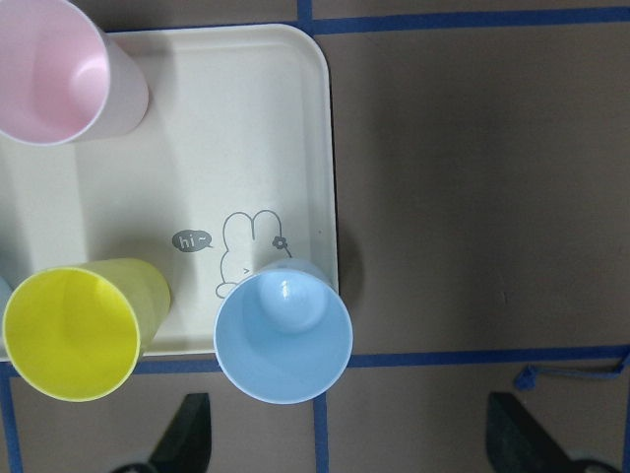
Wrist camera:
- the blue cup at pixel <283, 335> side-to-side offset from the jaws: left: 4 centimetres
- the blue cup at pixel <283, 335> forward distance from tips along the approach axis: 17 centimetres
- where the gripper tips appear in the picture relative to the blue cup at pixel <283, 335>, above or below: below
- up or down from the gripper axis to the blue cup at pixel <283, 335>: down
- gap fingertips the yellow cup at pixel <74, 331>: 22 centimetres
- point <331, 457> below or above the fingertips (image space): below
